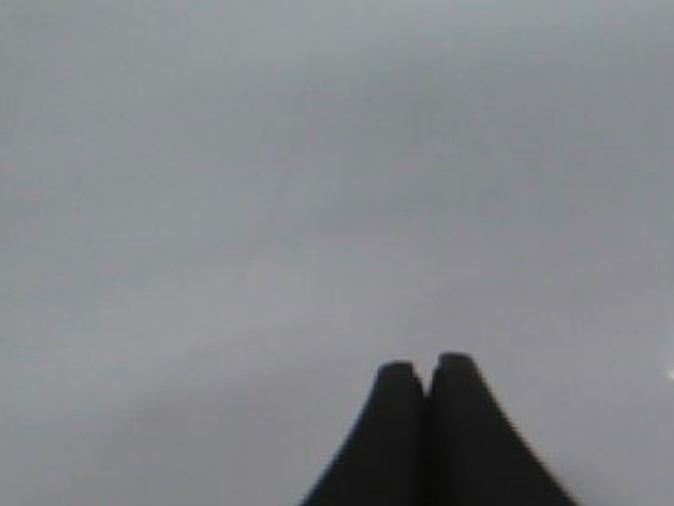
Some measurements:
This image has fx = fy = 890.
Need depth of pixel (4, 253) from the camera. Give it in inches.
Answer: 8.0 inches.
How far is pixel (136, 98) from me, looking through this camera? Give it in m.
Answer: 0.195 metres.
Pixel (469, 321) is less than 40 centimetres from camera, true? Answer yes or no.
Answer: Yes.
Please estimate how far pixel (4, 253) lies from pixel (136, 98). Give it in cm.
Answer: 4.4 centimetres.
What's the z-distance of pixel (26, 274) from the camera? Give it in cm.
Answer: 20.1 centimetres.
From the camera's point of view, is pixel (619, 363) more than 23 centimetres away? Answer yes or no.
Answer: No.
